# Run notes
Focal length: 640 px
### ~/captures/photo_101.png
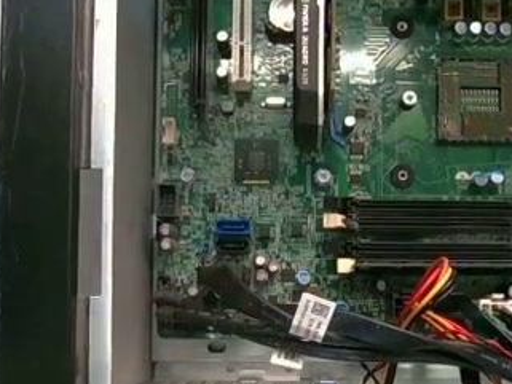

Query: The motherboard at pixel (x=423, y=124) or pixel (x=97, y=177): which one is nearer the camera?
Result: I'd say pixel (x=97, y=177).
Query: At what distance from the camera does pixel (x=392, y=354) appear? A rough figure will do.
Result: The depth is 23 cm.
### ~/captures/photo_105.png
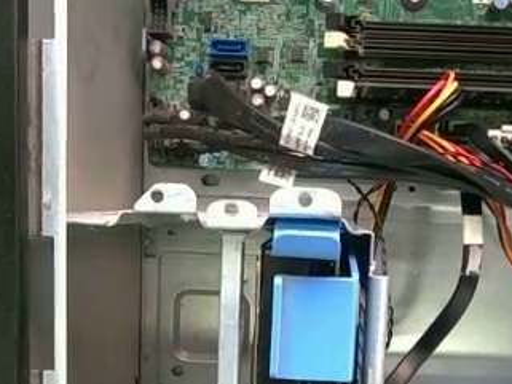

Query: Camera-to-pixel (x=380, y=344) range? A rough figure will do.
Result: 16 cm.
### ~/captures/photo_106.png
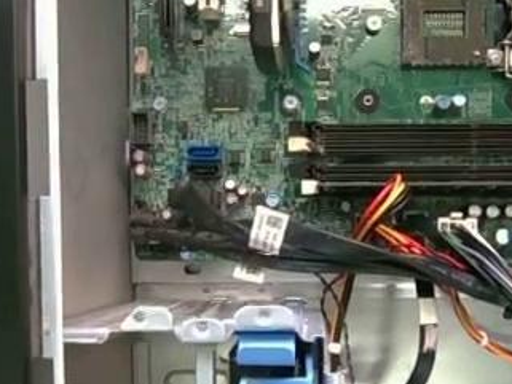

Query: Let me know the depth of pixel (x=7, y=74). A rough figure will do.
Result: It's about 17 cm away.
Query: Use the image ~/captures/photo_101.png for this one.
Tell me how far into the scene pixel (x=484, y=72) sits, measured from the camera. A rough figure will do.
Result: Approximately 32 cm.
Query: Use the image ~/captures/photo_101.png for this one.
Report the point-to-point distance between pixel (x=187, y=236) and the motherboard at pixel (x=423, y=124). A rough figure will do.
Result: Straight line: 13 cm.
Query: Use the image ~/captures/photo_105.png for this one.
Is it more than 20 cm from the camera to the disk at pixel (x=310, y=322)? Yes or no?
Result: No
